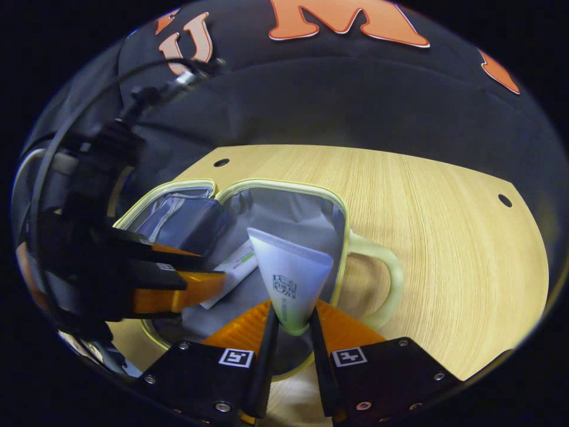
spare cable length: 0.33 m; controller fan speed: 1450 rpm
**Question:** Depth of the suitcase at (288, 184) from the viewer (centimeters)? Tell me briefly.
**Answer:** From the viewpoint of this photo, the suitcase at (288, 184) is 28.6 cm away.

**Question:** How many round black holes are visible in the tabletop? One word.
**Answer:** Two

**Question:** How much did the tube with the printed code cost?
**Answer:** Can't tell from the photo.

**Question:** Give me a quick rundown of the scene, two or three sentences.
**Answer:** A gripper with orange and black fingers holds a white tube with a green cap over an open, grey-lined case on a light wood table. A second gripper with orange fingers reaches in from the left. Behind the table is a dark backdrop with large orange and white letters.

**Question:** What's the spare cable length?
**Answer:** 0.33 m

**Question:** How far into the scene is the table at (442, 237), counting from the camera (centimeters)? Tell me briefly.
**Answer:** The table at (442, 237) lies at roughly 24.0 cm from the camera.

